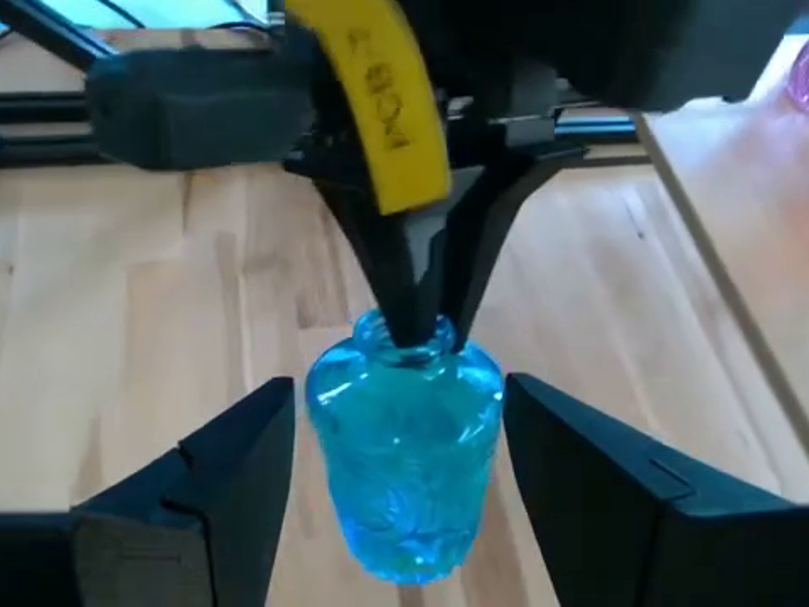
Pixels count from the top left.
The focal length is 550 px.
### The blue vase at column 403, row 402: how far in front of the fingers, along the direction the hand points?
5.5 cm

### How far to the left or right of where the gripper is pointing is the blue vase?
Right: 0.6 cm

